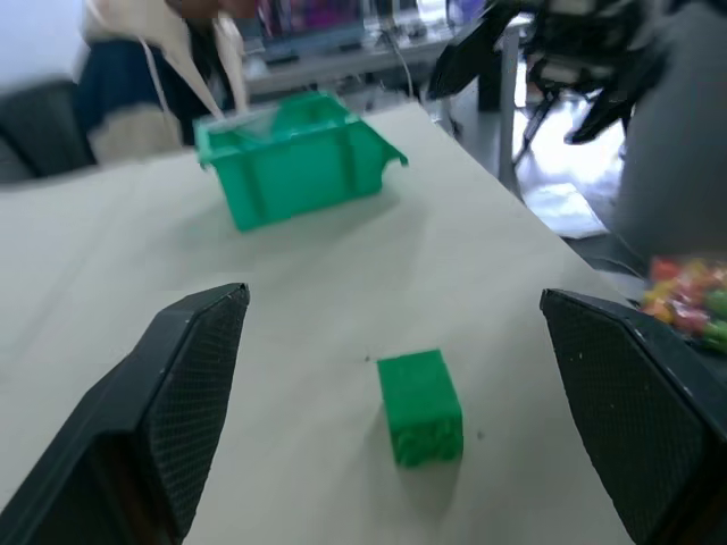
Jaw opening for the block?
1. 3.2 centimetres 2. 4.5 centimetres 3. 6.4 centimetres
1. 3.2 centimetres
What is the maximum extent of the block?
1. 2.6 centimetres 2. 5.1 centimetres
2. 5.1 centimetres
